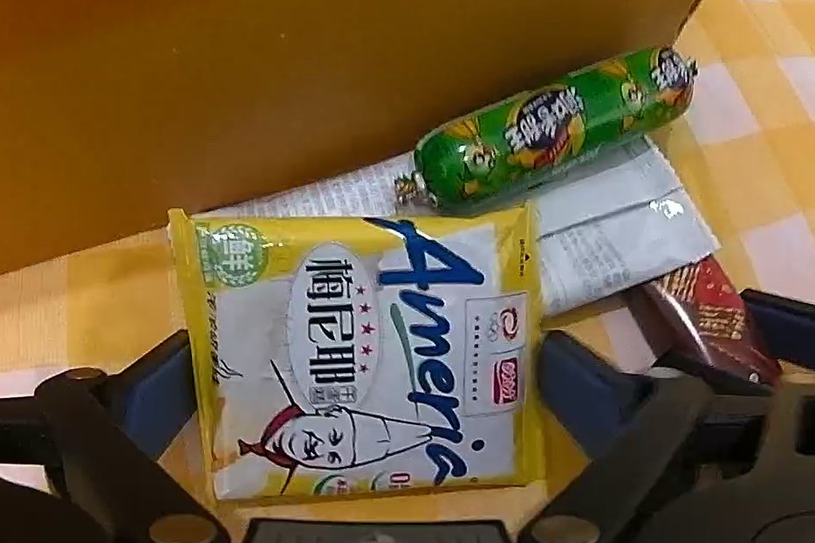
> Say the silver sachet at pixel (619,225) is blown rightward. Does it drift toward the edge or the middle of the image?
The edge
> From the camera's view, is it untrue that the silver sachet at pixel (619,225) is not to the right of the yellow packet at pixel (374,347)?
Yes
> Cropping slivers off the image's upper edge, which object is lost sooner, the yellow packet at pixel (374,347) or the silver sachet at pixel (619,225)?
The silver sachet
